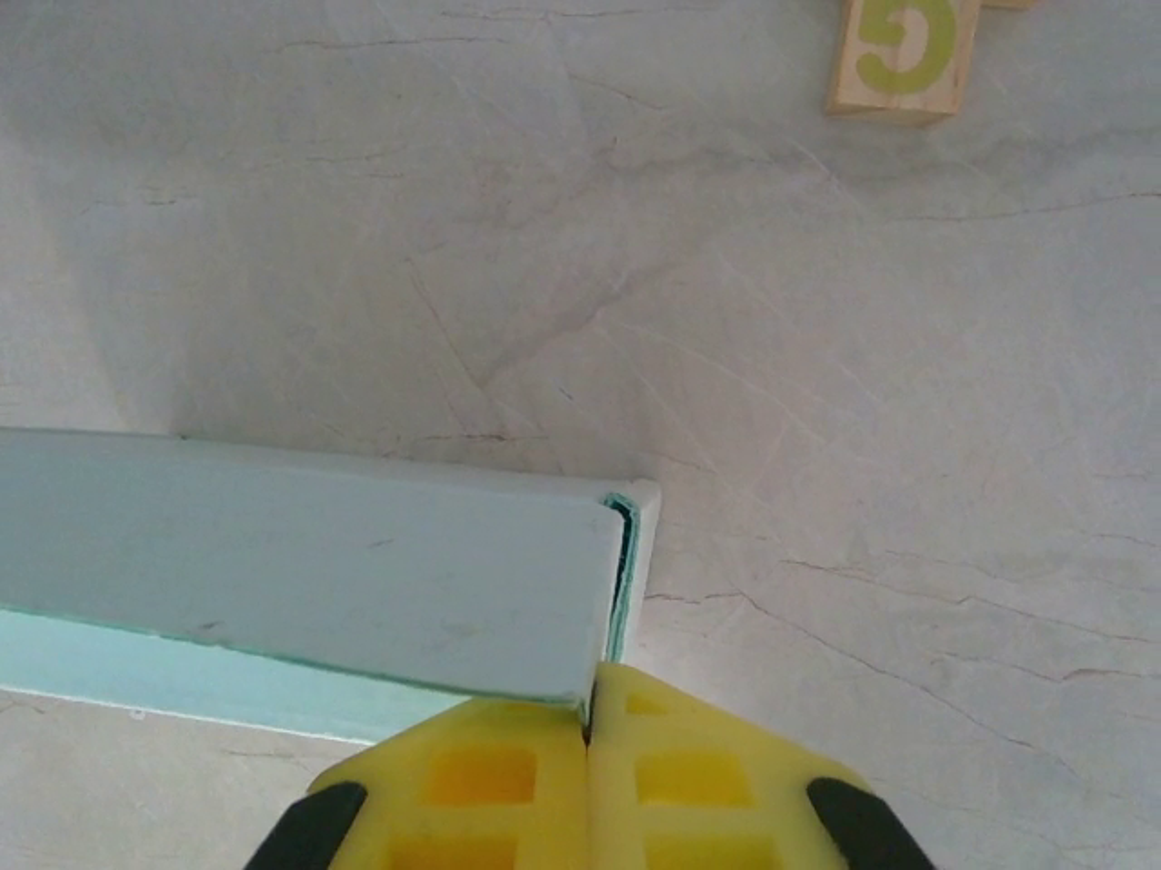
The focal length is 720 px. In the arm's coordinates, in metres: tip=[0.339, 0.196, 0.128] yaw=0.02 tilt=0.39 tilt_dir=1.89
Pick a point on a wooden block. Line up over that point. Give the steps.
Wooden block: pixel (904, 49)
Spot straight below the gripper: (630, 522)
Offset right in the image ≈ 0.067 m
Offset up in the image ≈ 0.119 m
Image right, in the arm's axes = (cos(yaw), sin(yaw)) = (cos(0.02), sin(0.02)) = (1.000, 0.020)
Image up, in the arm's axes = (-sin(yaw), cos(yaw)) = (-0.020, 1.000)
Move = offset right × image right + offset up × image up = 0.067 × (1.000, 0.020) + 0.119 × (-0.020, 1.000) = (0.065, 0.120) m
Target = tip + move = (0.339, 0.196) + (0.065, 0.120) = (0.404, 0.316) m
Distance to move = √(0.065² + 0.120²) = 0.136 m
Lined up before the move (within 0.02 m)? 0.136 ≥ 0.02, so no
